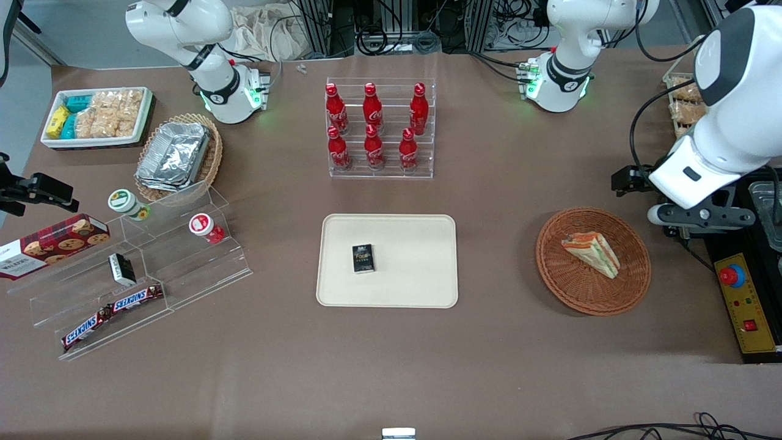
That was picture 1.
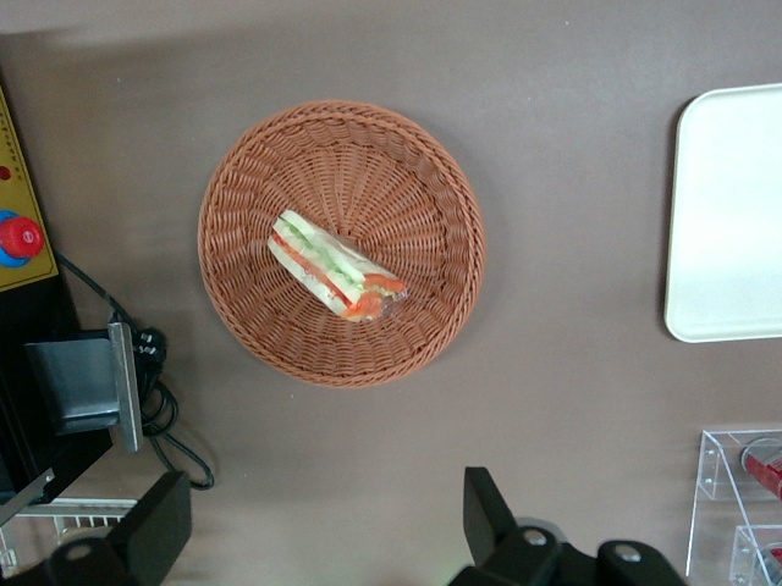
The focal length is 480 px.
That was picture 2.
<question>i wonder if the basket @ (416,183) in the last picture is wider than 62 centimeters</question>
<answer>No</answer>
